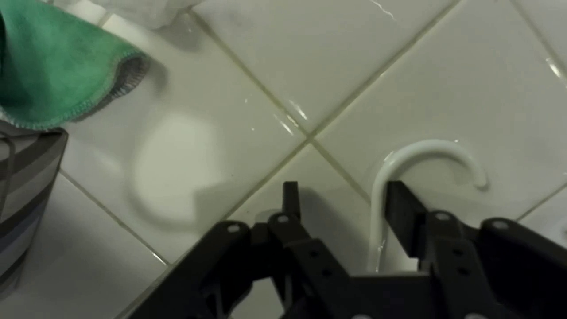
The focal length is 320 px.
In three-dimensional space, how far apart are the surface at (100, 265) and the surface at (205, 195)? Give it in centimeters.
7.9 centimetres
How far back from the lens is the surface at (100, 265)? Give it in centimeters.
19.2 centimetres
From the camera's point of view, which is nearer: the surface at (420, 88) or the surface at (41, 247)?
the surface at (420, 88)
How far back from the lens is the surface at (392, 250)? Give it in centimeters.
18.3 centimetres
